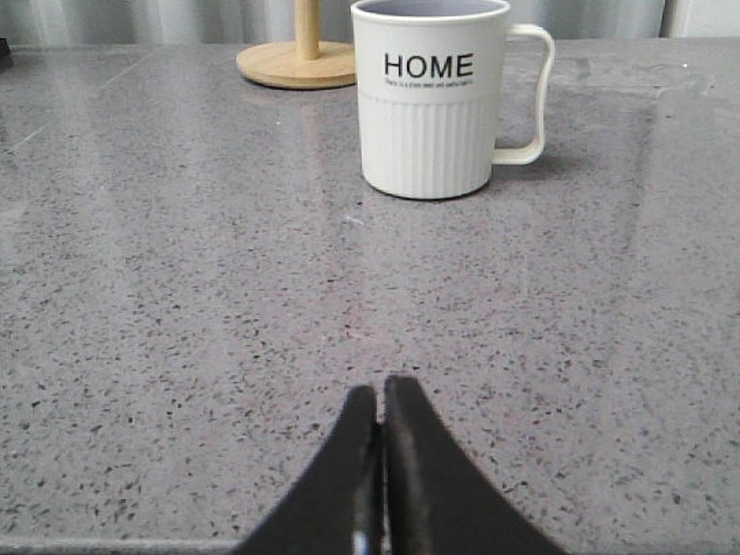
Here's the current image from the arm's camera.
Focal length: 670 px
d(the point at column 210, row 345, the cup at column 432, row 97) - 161 millimetres
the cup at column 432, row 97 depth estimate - 321 millimetres
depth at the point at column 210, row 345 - 245 millimetres
